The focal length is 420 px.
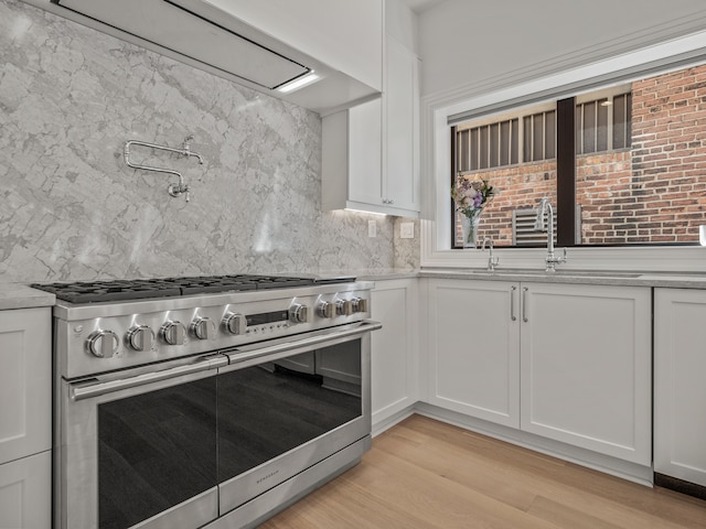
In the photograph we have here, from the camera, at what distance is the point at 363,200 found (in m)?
2.61

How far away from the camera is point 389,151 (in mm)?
2826

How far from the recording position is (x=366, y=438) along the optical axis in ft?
6.80

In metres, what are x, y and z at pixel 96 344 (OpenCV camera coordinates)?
(-0.69, 0.22, 1.13)

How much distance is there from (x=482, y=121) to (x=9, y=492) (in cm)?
331

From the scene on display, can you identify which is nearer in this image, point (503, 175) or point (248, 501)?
point (248, 501)

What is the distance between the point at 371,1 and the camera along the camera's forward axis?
2.20 metres

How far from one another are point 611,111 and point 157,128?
2.67 meters

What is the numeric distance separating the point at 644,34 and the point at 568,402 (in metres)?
1.96

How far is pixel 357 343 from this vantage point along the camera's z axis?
6.56ft

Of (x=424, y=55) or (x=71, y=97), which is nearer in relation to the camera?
(x=71, y=97)

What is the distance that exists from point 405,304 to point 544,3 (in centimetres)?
201

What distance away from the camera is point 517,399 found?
2268 millimetres

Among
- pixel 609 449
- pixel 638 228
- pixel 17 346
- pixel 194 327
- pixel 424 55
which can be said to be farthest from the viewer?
pixel 424 55

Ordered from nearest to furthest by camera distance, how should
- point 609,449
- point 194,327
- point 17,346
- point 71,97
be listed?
point 17,346
point 194,327
point 71,97
point 609,449

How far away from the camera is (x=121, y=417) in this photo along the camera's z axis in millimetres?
1190

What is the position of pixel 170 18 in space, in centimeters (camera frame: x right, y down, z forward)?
(-69, -94, 160)

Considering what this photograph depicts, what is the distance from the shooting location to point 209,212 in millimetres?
2080

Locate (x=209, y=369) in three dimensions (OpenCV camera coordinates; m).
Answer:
(-0.47, 0.35, 1.38)

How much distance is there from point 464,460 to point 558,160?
1999mm

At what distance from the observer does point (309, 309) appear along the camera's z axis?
1744mm

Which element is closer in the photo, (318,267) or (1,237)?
(1,237)

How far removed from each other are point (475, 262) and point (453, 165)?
859 millimetres
